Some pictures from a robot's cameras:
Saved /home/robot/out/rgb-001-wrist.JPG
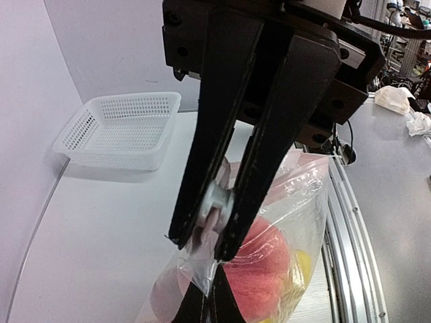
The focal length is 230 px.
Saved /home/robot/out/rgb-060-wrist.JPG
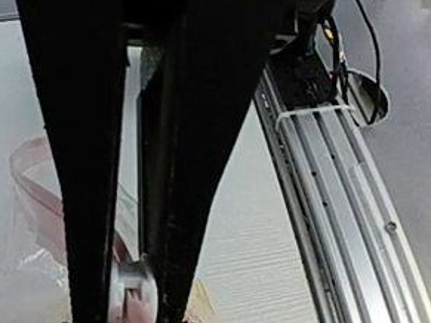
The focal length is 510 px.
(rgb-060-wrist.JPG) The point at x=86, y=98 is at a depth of 80 millimeters.
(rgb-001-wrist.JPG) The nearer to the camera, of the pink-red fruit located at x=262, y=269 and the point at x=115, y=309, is the pink-red fruit located at x=262, y=269.
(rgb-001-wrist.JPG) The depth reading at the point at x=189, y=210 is 64 millimeters.
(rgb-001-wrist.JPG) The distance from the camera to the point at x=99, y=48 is 642 millimeters.
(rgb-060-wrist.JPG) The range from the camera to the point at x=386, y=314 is 455 millimeters.
